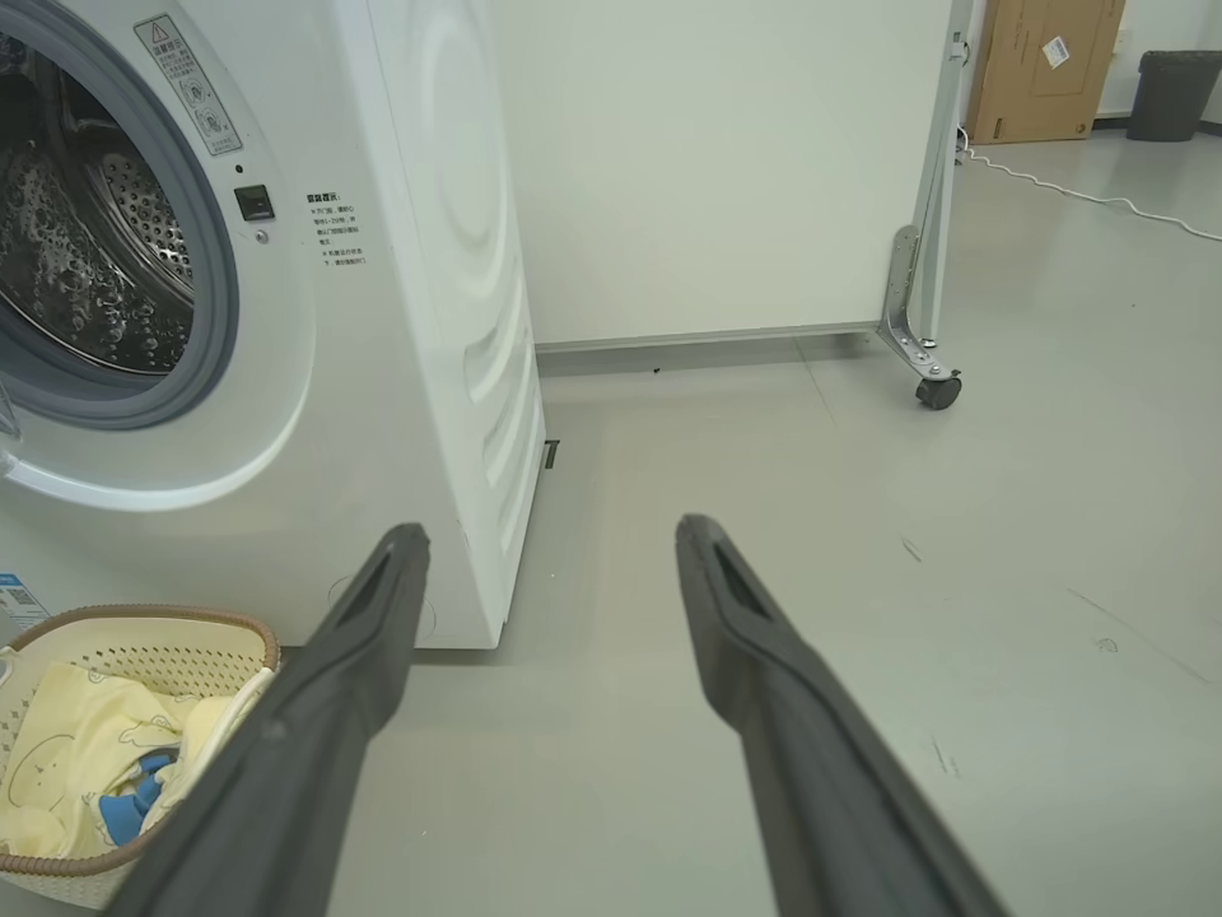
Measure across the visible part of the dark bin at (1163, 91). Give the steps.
Actual size ≈ 25.1 cm
Edges: (1139, 87), (1207, 100)
Size in pixels = √((1207 - 1139)² + (100 - 87)²) = 69 px
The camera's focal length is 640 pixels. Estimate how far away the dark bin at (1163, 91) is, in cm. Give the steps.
Distance = focal length · actual size / size in pixels = 640 · 25.1 / 69 = 232.8 cm
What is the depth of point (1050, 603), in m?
0.64
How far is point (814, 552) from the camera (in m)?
0.75
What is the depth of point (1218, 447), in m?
0.81
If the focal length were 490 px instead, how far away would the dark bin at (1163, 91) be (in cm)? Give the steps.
Distance = focal length · actual size / size in pixels = 490 · 25.1 / 69 = 178.2 cm
